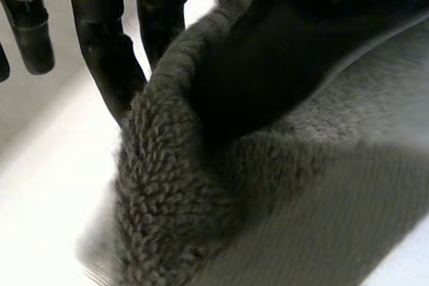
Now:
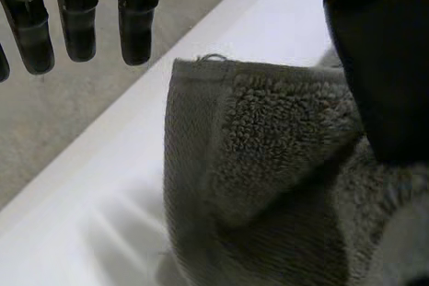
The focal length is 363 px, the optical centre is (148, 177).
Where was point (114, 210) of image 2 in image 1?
[71, 228]
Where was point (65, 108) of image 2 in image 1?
[15, 119]
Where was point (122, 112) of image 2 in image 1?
[68, 127]
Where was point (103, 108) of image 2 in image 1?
[49, 117]
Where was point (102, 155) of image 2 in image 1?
[55, 172]
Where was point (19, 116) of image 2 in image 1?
out of view
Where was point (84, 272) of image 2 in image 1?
[53, 279]
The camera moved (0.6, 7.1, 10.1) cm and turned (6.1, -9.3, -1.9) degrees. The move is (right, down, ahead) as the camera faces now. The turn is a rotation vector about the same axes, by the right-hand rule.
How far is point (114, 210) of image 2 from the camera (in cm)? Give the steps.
Match in image 1: (71, 228)
Lens distortion: small
With the camera's turn undone = (71, 228) rotated by (-6.1, 9.3, 1.9) degrees = (128, 265)
Parallax in y = 265 − 210 = 55 px
Pixels from centre = 265 − 177 = 88 px
Depth = (focal length × move down − pixels from centre × move ahead) ÷ parallax = (363 × 7.1 − 88 × 10.1) ÷ 55 = (2577.3 − 888.8) ÷ 55 = 1688.5 ÷ 55 = 30.7 cm
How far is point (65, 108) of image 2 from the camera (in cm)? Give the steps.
Match in image 1: (15, 119)
Lens distortion: small
With the camera's turn undone = (15, 119) rotated by (-6.1, 9.3, 1.9) degrees = (81, 157)
Parallax in y = 157 − 108 = 49 px
Pixels from centre = 157 − 177 = -20 px
Depth = (focal length × move down − pixels from centre × move ahead) ÷ parallax = (363 × 7.1 − (-20) × 10.1) ÷ 49 = (2577.3 − (-202)) ÷ 49 = 2779.3 ÷ 49 = 56.7 cm
